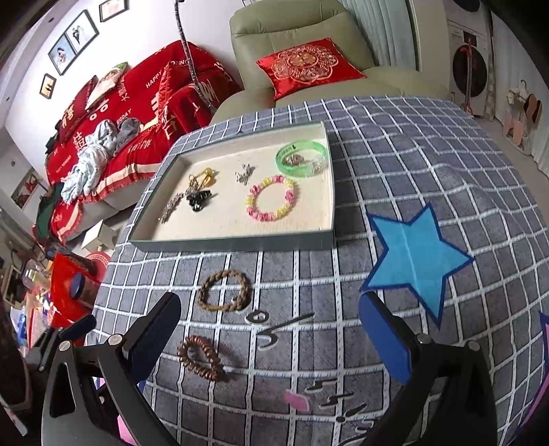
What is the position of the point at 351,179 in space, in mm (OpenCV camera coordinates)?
(104, -70, 247)

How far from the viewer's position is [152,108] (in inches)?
46.61

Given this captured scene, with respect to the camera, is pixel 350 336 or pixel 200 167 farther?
pixel 200 167

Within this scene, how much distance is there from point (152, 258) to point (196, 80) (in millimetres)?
816

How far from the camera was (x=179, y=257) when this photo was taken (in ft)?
0.864

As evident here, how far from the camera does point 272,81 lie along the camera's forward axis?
0.788 m

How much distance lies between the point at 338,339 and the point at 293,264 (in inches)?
3.40

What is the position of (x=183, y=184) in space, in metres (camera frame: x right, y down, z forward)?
(-0.158, -0.092, 0.359)

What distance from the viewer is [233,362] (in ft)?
0.553

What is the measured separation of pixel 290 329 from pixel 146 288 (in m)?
0.205

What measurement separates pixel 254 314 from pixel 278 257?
64 millimetres

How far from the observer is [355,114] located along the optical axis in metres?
0.336

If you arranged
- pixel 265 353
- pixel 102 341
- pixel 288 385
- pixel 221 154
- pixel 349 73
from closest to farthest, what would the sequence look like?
pixel 288 385
pixel 265 353
pixel 102 341
pixel 221 154
pixel 349 73

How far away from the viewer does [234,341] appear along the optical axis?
18.1 centimetres

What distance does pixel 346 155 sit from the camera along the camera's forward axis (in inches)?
10.80

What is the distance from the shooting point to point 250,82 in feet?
3.102

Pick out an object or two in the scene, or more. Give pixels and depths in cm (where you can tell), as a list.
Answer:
- green bangle (301,160)
- copper coil bracelet (202,358)
- blue star (415,260): 16.7 cm
- shallow grey tray (233,245): 22.3 cm
- tan braided bracelet (224,290)
- pink-and-yellow bead bracelet (270,202)

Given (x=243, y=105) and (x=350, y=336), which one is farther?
(x=243, y=105)
